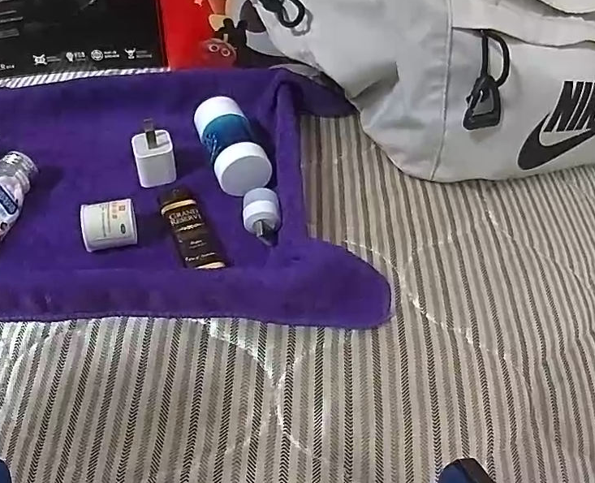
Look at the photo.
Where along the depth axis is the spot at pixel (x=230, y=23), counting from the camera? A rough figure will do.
About 16 inches.
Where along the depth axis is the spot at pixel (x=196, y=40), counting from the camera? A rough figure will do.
About 17 inches.
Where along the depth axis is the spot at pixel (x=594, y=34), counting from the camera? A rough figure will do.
About 13 inches.
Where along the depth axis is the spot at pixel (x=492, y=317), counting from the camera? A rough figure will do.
About 12 inches.
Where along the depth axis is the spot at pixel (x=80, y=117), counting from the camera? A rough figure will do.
About 15 inches.
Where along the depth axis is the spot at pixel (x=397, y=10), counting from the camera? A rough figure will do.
About 12 inches.
